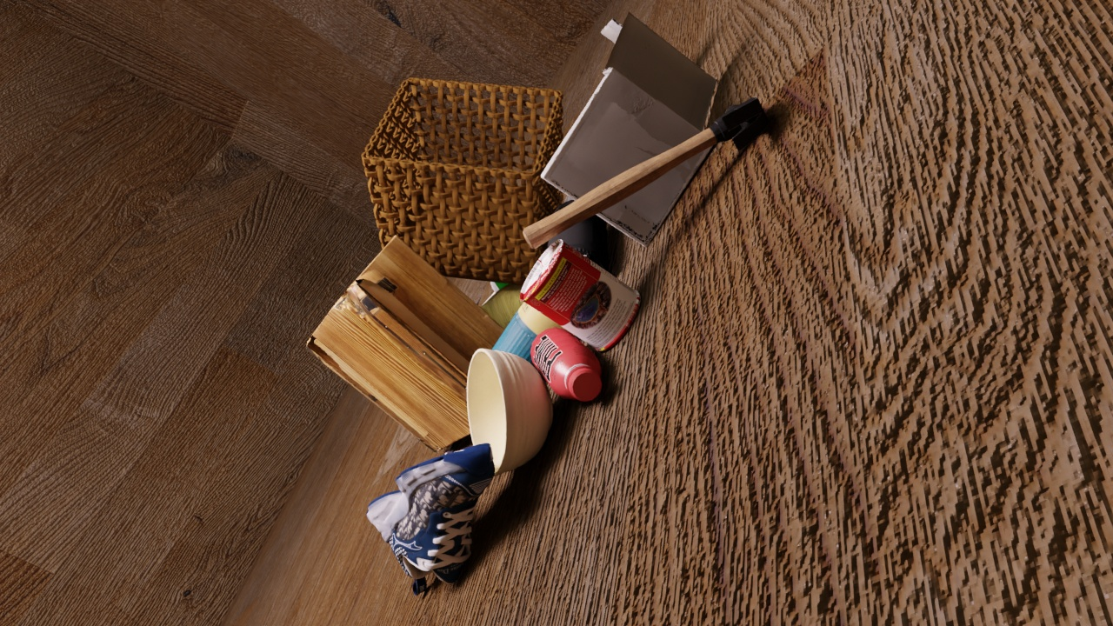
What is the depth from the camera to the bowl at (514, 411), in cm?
95.4
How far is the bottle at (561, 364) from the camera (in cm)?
92.8
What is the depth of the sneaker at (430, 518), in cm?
94.1
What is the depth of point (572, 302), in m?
0.902
